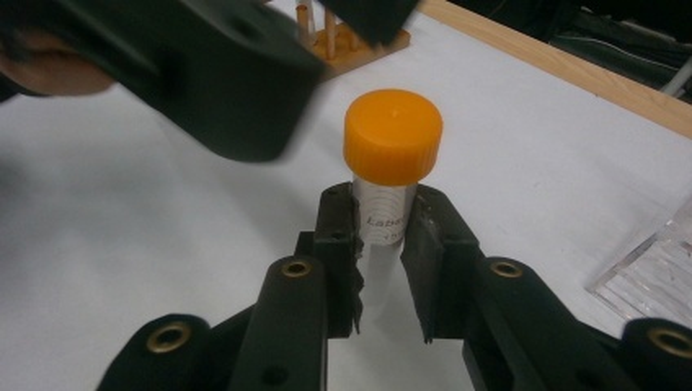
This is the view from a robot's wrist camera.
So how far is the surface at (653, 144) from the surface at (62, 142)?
roughly 0.509 m
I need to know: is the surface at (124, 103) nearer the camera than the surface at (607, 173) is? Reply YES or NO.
NO
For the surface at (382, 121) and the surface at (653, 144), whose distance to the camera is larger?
the surface at (653, 144)
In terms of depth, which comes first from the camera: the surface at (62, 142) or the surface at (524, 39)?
the surface at (62, 142)
